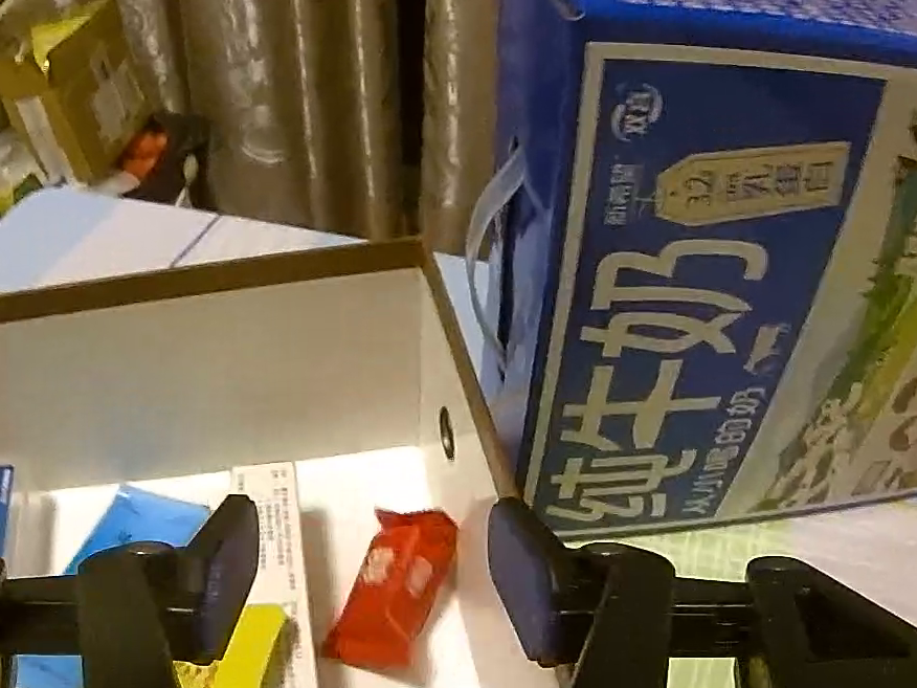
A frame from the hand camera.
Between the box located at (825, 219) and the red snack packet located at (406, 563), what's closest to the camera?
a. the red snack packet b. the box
b
